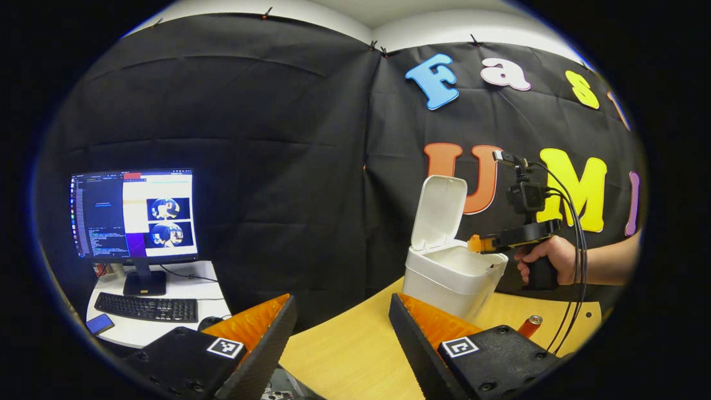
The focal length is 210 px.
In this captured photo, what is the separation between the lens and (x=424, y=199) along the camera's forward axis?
16.03 inches

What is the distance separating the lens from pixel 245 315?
9.2cm

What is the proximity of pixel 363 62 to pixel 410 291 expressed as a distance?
110.9 cm

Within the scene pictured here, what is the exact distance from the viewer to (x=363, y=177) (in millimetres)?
917

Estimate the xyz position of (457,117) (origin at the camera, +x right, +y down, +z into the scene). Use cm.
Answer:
(41.3, -38.4, 69.6)

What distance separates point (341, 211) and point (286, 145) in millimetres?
388

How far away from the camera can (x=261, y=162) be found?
0.657 meters

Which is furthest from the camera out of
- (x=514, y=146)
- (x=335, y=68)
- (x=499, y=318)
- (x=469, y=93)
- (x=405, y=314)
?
(x=335, y=68)

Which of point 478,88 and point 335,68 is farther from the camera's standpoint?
point 335,68

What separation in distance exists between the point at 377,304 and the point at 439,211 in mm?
404

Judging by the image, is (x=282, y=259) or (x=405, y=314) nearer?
(x=405, y=314)

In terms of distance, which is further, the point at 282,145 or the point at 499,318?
the point at 282,145

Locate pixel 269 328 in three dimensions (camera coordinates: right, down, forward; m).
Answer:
(-0.046, 0.078, 0.083)

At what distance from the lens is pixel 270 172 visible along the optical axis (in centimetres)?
68.5

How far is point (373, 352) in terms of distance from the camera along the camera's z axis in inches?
14.51

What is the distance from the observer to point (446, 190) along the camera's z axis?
0.449 metres

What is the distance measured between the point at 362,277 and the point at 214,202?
0.794 m

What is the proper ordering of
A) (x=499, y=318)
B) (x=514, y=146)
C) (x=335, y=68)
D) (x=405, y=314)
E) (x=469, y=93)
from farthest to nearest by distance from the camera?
(x=335, y=68) > (x=469, y=93) > (x=514, y=146) > (x=499, y=318) > (x=405, y=314)

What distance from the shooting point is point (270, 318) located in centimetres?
9.5

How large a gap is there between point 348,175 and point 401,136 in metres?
0.306

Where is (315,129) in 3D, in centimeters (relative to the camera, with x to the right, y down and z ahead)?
(-15.4, -31.8, 75.1)

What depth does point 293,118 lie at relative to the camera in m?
0.690

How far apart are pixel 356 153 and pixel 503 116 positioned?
652 mm
